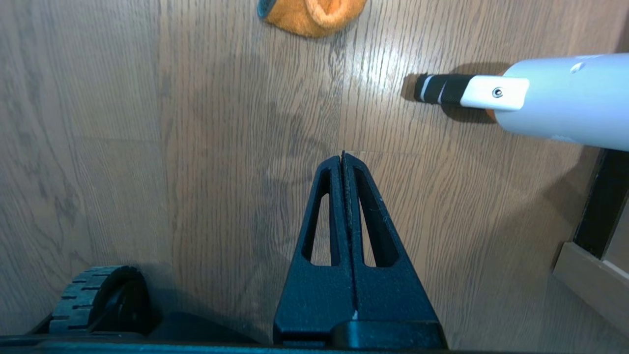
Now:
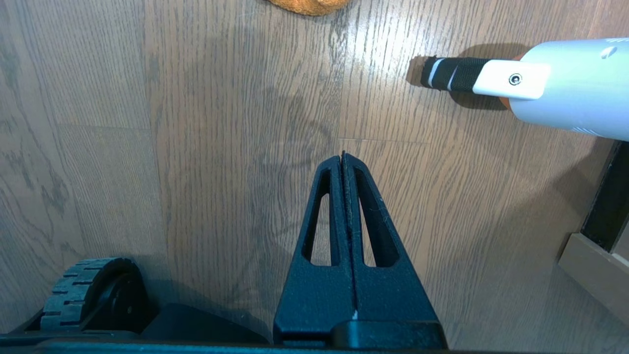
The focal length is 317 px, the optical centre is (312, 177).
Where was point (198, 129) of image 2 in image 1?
[206, 141]
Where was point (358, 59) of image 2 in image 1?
[356, 76]
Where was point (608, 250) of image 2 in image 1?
[599, 257]
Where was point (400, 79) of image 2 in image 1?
[395, 95]
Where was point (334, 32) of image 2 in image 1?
[333, 52]
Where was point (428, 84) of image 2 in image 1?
[421, 99]
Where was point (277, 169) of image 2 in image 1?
[280, 180]
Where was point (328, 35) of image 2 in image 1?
[328, 54]
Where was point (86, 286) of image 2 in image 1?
[94, 291]
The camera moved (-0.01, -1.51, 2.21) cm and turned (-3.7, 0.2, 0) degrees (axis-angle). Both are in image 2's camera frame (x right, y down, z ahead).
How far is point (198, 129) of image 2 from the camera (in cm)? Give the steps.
Same point in image 1: (206, 141)
Lens distortion: small
Without the rotation = (206, 141) rotated by (3.7, -0.2, 0) degrees = (204, 120)
Parallax in y = 120 - 129 = -9 px, too small to triangulate
Estimated depth: about 42.4 cm
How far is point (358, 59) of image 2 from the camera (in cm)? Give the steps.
Same point in image 1: (356, 76)
Lens distortion: small
Without the rotation = (356, 76) rotated by (3.7, -0.2, 0) degrees = (356, 53)
Parallax in y = 53 - 59 = -6 px, too small to triangulate
Estimated depth: about 39.1 cm
